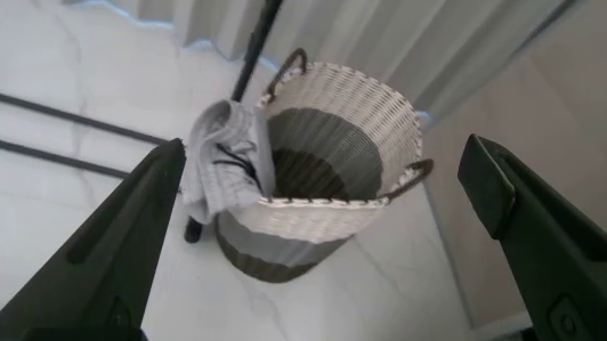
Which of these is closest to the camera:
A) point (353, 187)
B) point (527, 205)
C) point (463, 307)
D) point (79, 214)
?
point (527, 205)

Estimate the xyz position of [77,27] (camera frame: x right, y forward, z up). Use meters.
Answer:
(-0.753, 1.186, 0.474)

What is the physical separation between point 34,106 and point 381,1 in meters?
1.110

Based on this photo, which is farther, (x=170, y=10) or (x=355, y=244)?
(x=170, y=10)

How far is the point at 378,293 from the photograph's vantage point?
1090 millimetres

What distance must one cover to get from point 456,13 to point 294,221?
1.096 metres

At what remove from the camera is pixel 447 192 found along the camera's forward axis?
1353 millimetres

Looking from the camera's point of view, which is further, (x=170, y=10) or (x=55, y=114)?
(x=170, y=10)

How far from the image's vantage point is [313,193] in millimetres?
1115

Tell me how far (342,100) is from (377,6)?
52.9 centimetres

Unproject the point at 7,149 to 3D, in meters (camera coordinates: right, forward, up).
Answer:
(-0.728, 0.879, 0.050)

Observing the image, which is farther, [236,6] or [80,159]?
[236,6]

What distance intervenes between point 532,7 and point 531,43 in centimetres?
17.5

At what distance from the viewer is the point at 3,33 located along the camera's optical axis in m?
1.061

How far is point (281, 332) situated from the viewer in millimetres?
913

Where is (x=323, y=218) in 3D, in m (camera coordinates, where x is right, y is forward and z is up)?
(0.034, 0.643, -0.083)

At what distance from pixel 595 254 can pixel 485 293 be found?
3.762ft

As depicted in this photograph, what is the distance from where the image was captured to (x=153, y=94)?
3.838 feet

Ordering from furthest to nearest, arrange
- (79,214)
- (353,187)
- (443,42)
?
(443,42), (353,187), (79,214)

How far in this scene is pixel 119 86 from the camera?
1.131 meters

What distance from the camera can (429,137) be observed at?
151.8 centimetres

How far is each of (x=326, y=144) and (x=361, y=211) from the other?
423 mm

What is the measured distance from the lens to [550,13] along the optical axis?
1.309 meters
